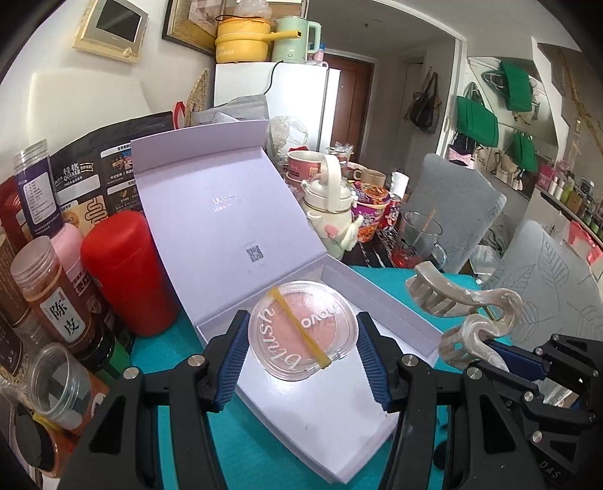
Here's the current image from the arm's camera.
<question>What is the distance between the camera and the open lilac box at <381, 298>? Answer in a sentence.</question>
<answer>It's roughly 12.1 in from the lens.</answer>
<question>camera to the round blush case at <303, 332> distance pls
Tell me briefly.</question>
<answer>About 4.2 in from the camera.</answer>
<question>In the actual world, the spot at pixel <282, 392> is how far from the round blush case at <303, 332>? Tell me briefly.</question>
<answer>Best guess: 6.8 in.</answer>
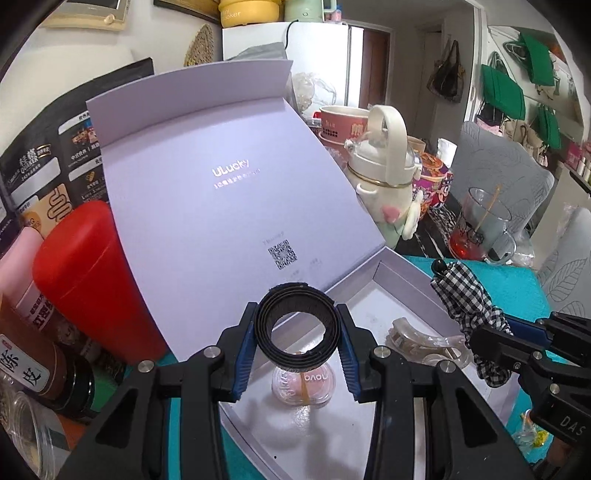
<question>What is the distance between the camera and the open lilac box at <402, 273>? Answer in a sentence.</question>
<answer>It's roughly 8.7 in from the lens.</answer>
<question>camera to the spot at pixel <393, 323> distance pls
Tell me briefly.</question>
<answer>About 7.5 in from the camera.</answer>
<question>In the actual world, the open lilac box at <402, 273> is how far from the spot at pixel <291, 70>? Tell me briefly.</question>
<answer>Best guess: 29.9 in.</answer>
